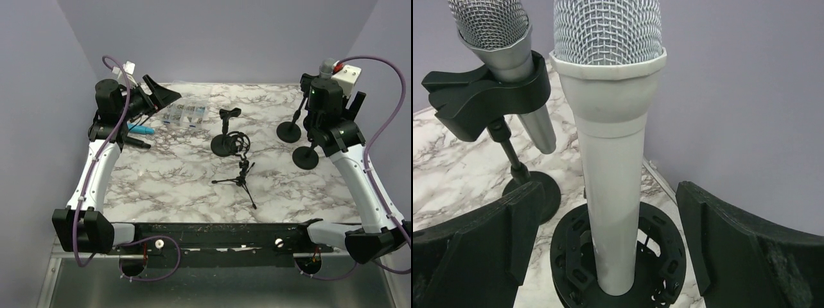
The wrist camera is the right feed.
> From this vantage point, how far off is the point at <463, 80> in centimetres?
20.5
> Find the distance between the spring clip seen at <477, 93> and the camera. Report lengths in centimetres.
20.1
> What's the range from the camera to the point at <670, 280> in centimetres?
18.2
> camera to the black shock mount seen at <660, 257> distance pls
Report lengths in centimetres.
19.7
